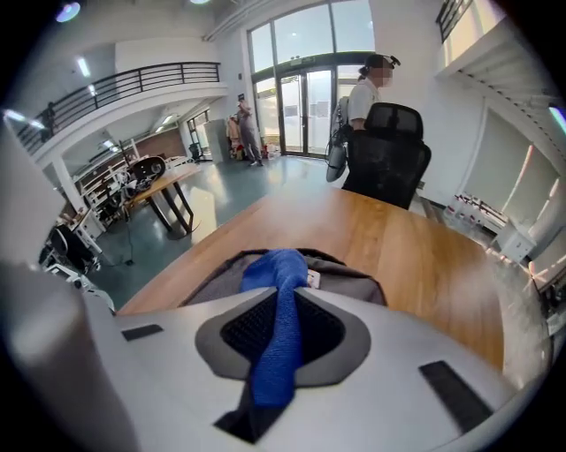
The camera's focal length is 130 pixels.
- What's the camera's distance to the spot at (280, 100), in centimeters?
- 314.8 centimeters
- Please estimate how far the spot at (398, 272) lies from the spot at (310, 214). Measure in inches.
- 12.4 inches
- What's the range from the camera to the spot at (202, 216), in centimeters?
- 191.7 centimeters
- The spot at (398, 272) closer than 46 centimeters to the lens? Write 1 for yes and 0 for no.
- 1
